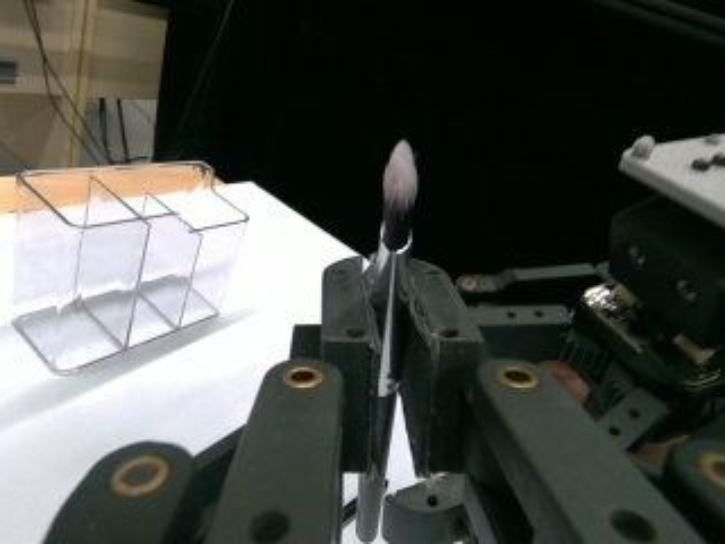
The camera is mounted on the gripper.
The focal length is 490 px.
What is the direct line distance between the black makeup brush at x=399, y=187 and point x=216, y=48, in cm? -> 140.1 centimeters
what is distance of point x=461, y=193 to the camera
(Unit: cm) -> 109.1 centimeters
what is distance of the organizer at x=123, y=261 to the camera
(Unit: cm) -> 25.9 centimeters
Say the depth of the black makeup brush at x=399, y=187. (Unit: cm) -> 8.1 centimeters
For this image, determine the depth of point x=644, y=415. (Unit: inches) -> 5.9 inches
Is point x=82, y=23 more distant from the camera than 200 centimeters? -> no
